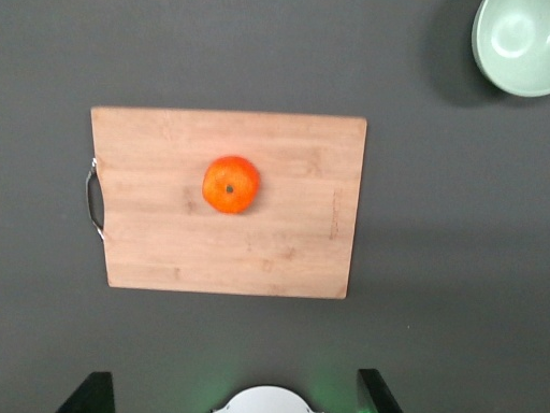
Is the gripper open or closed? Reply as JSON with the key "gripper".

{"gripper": "open"}

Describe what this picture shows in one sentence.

An orange fruit sits on a wooden cutting board on a dark grey surface, with part of a pale green bowl in the top right corner and two black gripper fingers at the bottom.

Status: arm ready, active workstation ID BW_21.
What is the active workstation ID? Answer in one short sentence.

The active workstation ID is BW_21.

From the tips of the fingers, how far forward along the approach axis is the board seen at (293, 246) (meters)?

0.385 m.

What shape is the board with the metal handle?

Rectangular

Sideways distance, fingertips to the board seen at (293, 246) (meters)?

Right by 0.050 m.

